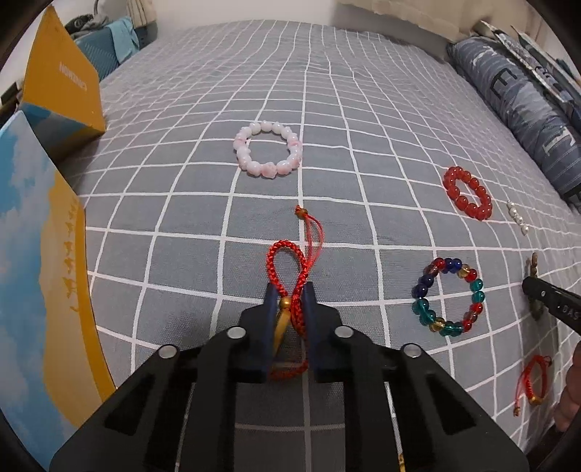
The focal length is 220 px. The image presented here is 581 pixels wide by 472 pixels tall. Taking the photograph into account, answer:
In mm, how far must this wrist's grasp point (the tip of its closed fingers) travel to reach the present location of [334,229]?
53

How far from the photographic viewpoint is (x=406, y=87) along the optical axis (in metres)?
0.387

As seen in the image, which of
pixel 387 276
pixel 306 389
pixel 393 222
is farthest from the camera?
pixel 393 222

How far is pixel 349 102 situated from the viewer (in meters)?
0.272

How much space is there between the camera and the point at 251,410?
0.087m

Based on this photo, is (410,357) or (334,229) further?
(334,229)

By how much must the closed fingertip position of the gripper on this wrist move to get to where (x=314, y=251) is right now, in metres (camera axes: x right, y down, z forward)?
(0.016, -0.027, 0.006)

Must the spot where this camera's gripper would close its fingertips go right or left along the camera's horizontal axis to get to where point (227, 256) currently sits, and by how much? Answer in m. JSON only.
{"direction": "left", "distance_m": 0.037}

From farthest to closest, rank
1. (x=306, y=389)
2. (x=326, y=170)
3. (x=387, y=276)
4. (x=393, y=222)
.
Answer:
1. (x=326, y=170)
2. (x=393, y=222)
3. (x=387, y=276)
4. (x=306, y=389)

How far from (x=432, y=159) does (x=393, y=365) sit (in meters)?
0.239

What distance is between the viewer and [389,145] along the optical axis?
213mm

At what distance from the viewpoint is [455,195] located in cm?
17.4

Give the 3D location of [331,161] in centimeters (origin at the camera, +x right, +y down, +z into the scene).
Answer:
(3.7, -6.8, 18.6)

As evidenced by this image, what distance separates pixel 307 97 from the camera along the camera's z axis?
27.0cm

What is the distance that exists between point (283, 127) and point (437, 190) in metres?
0.163

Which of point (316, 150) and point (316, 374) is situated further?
point (316, 150)

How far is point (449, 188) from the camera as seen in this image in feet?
0.590

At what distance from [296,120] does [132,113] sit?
273 mm

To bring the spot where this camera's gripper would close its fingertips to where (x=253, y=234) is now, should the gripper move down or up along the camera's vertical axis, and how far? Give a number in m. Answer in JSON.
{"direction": "up", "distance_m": 0.038}

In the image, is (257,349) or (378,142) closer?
(257,349)

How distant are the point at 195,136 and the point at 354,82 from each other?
332 mm

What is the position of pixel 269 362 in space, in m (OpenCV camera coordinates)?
(-0.007, 0.042, 0.068)

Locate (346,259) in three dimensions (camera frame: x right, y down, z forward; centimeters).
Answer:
(3.5, 1.3, 13.6)

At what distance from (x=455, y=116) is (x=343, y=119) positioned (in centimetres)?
36.7

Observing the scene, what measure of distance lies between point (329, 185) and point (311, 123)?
0.337ft

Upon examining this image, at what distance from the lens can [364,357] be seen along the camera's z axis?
0.064 meters

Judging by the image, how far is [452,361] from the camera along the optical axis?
4.01 inches
